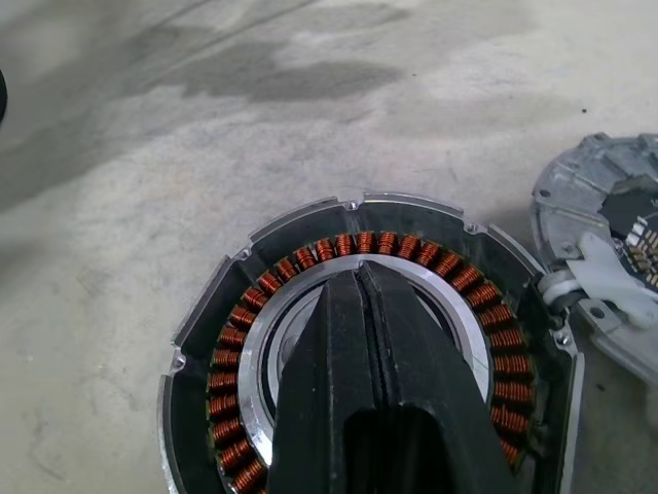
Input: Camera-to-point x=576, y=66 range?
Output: 16.9 centimeters
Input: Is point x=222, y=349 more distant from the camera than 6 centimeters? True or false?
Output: true
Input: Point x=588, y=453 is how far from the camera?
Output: 9.5 centimeters
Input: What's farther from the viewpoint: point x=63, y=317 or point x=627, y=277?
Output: point x=63, y=317
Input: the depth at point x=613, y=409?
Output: 9.9 centimeters
